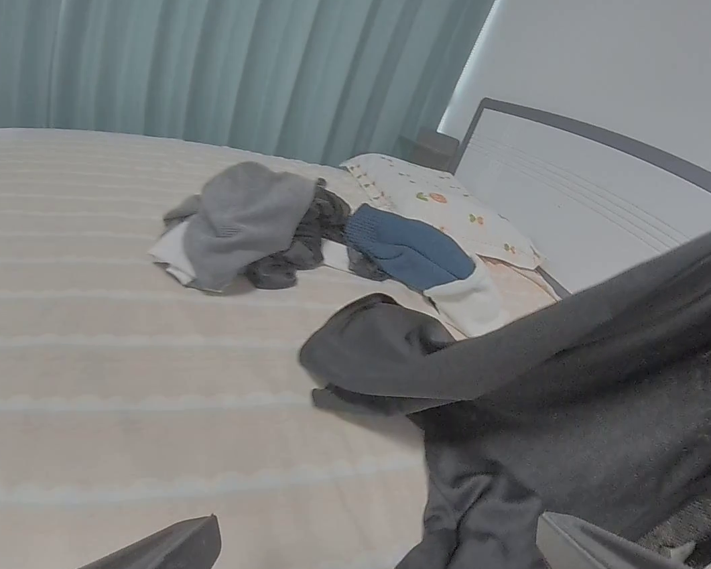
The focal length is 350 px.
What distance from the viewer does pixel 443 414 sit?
30.4 centimetres

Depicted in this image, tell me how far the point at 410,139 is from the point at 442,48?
0.461m

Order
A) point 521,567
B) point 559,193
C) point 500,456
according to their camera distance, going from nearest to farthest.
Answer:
point 521,567
point 500,456
point 559,193

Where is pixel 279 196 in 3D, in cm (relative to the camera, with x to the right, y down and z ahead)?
(-10.0, -11.8, 46.0)

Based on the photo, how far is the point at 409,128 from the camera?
1.678m

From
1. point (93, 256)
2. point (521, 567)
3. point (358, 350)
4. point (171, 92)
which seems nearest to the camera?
point (521, 567)

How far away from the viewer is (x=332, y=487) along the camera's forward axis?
0.762 ft

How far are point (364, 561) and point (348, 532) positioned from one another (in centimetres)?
2.4

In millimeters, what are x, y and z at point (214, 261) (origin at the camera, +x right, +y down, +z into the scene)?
(-160, -30, 385)

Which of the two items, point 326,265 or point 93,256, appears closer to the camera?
point 93,256

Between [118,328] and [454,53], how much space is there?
5.818ft

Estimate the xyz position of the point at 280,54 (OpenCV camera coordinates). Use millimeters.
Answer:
(-308, -948, 1315)

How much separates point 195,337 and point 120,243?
229 mm

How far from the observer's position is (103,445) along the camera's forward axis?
0.202m

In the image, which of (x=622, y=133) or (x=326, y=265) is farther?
(x=622, y=133)

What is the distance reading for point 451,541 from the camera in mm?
198

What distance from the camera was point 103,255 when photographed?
1.326 feet

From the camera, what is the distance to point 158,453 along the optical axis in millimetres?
213

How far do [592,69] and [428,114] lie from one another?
88.0 centimetres

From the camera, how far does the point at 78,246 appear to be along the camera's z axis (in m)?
0.402

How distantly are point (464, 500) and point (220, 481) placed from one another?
188 millimetres

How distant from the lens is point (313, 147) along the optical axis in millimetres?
1559

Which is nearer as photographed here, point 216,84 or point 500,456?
point 500,456
